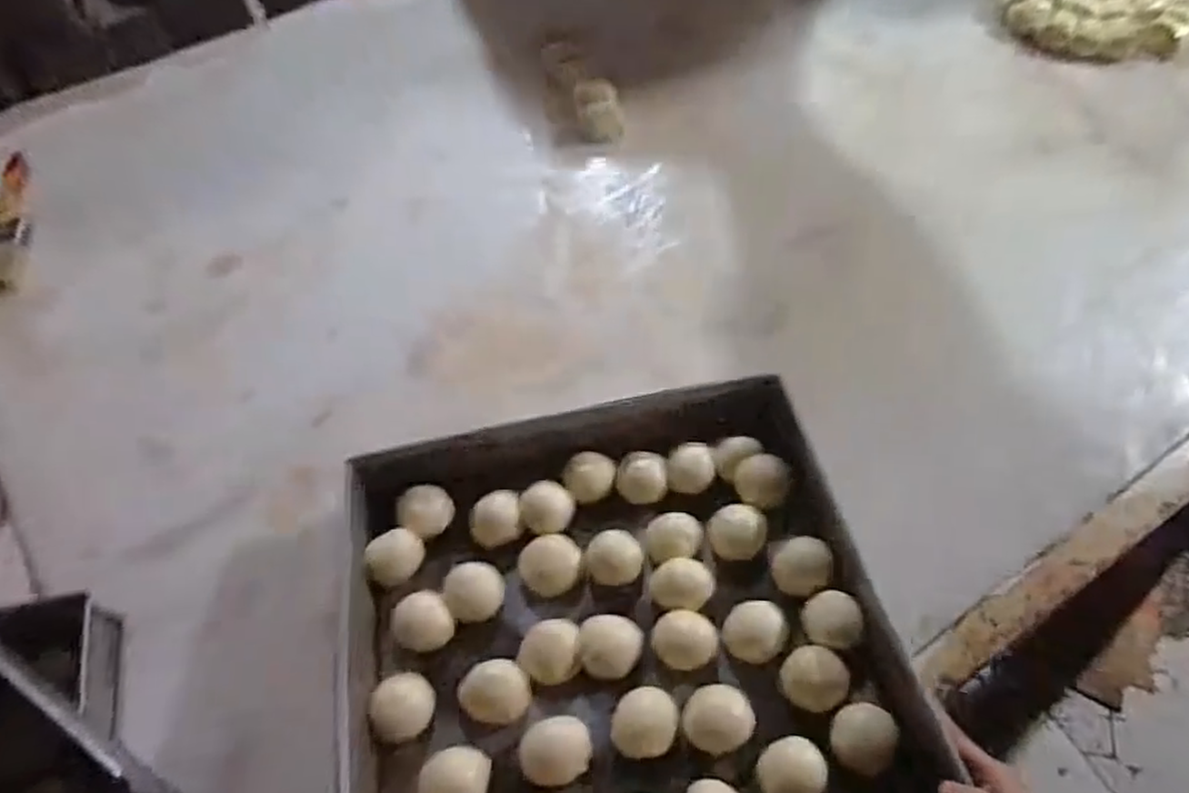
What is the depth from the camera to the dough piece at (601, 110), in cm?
92.1
